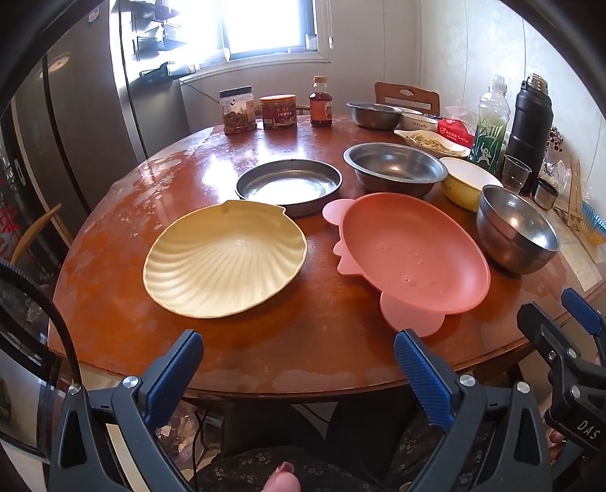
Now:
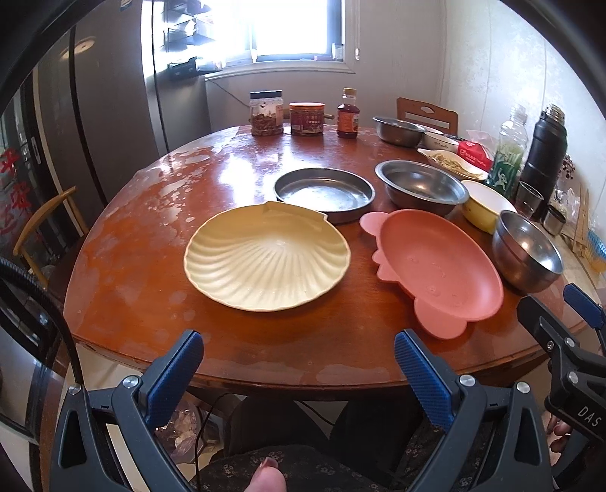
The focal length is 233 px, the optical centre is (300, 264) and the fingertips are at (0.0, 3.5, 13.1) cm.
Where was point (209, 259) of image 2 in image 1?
[168, 266]
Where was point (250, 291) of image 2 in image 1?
[206, 297]
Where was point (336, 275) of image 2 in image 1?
[292, 273]
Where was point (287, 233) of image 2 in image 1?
[247, 232]
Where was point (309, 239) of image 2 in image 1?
[269, 235]
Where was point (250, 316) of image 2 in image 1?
[205, 324]
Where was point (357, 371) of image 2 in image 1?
[318, 377]
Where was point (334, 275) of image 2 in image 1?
[290, 272]
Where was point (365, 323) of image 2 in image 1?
[328, 322]
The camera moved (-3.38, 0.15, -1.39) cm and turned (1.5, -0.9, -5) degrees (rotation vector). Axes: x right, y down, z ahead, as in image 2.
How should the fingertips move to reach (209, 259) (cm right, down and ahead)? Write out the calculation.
In image 1: (168, 266)
Lens distortion: too large to triangulate
Estimated depth: about 21.2 cm
Right of the camera: about -8.8 cm
Down from the camera: about -0.5 cm
Offset = (right, down, depth) - fingertips = (-8.8, -0.5, 21.2) - (0.0, 3.5, 13.1) = (-8.8, -4.0, 8.1) cm
Is that point where the fingertips would close? no
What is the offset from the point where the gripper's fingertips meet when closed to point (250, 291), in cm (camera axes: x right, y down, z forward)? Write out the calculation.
In image 1: (206, 297)
Lens distortion: too large to triangulate
Estimated depth: about 19.4 cm
Right of the camera = (x - centre x) * depth / focal length = (250 - 300) * 19.4 / 233 = -4.2 cm
Down from the camera = (y - centre y) * depth / focal length = (291 - 264) * 19.4 / 233 = 2.2 cm
Offset = (right, down, depth) - fingertips = (-4.2, 2.2, 19.4) - (0.0, 3.5, 13.1) = (-4.2, -1.3, 6.3) cm
Is that point where the fingertips would close? no
